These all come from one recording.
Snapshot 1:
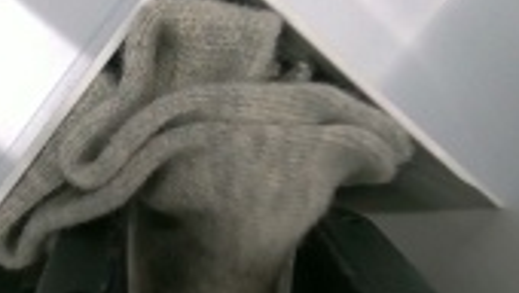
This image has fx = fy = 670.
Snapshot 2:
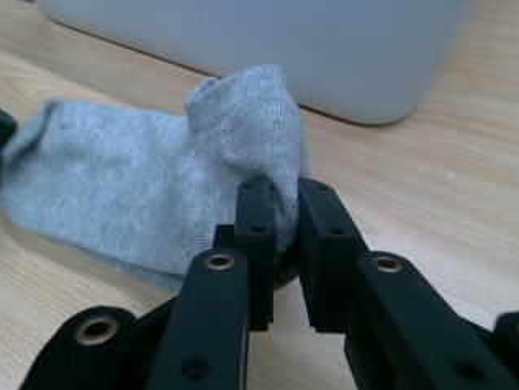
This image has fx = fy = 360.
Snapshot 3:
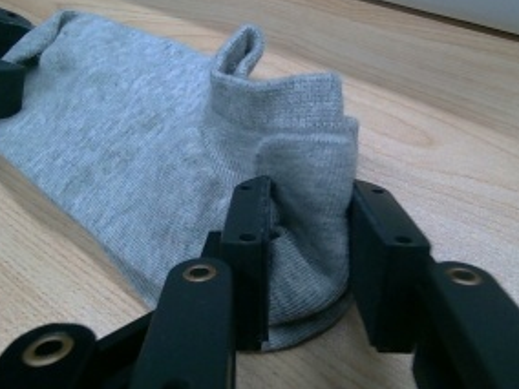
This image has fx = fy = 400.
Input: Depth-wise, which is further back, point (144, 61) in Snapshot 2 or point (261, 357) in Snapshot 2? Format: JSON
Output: {"value": "point (144, 61) in Snapshot 2"}
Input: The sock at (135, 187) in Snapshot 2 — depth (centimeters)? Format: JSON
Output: {"value_cm": 14.7}
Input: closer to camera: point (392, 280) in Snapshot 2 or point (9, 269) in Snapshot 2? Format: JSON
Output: {"value": "point (392, 280) in Snapshot 2"}
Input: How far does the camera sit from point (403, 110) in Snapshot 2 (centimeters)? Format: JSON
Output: {"value_cm": 18.4}
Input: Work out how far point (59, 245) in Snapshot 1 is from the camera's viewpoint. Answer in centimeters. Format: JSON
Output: {"value_cm": 8.6}
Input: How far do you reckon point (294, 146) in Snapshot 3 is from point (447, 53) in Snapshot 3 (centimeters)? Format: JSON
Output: {"value_cm": 9.1}
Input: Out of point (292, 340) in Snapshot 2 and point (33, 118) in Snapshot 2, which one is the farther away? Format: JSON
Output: {"value": "point (33, 118) in Snapshot 2"}
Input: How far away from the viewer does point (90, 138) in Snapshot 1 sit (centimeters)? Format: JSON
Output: {"value_cm": 9.1}
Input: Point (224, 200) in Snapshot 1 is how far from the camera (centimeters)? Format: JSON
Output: {"value_cm": 8.7}
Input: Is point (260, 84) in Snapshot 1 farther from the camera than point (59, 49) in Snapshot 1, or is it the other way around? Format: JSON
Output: {"value": "point (59, 49) in Snapshot 1"}
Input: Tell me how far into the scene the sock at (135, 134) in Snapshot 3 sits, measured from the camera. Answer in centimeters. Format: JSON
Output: {"value_cm": 13.1}
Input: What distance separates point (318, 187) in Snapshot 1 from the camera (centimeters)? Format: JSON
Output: {"value_cm": 9.0}
